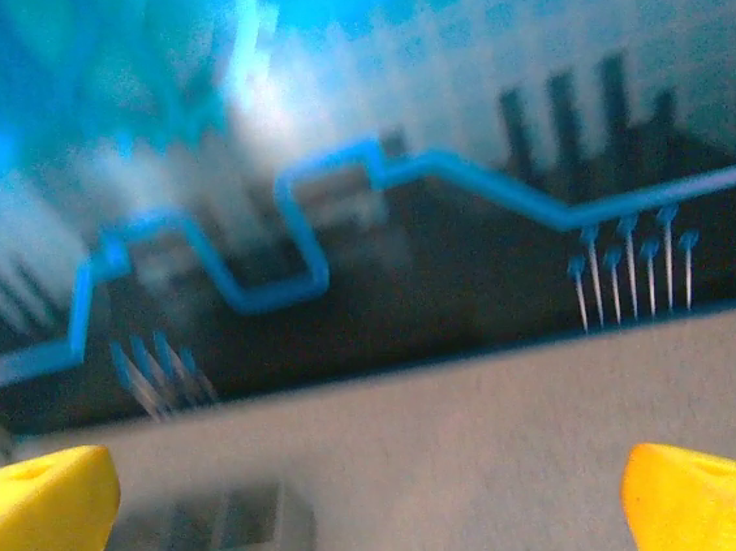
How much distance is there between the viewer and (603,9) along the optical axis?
40.6 cm

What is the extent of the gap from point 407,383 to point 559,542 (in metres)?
0.247

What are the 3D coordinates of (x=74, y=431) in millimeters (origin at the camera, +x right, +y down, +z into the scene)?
(-470, 250, 800)

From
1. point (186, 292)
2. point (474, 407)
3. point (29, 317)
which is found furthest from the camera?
point (29, 317)

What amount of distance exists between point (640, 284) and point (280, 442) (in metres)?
0.453

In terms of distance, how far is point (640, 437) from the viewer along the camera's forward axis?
469mm

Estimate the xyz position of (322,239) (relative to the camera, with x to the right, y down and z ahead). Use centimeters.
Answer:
(-5.0, -4.0, 55.6)

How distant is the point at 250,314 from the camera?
628mm

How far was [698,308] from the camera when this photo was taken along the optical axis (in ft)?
1.838

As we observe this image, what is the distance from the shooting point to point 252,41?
443 millimetres

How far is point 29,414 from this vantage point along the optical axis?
2.611 ft

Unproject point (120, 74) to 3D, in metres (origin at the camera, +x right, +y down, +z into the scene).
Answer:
(-0.230, -0.186, 0.469)

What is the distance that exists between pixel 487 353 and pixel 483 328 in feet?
0.109

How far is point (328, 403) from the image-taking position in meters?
0.644

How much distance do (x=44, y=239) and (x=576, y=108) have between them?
1.925ft

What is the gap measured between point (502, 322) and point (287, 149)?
314 millimetres

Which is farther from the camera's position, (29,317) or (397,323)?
(29,317)

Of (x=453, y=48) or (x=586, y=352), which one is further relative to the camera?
(x=586, y=352)

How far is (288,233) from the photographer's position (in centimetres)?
55.5

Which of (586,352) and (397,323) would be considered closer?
(586,352)

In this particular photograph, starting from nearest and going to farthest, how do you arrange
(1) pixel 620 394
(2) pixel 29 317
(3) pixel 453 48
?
(3) pixel 453 48 < (1) pixel 620 394 < (2) pixel 29 317

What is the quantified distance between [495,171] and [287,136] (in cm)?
20.3

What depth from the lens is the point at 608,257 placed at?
54.0 centimetres
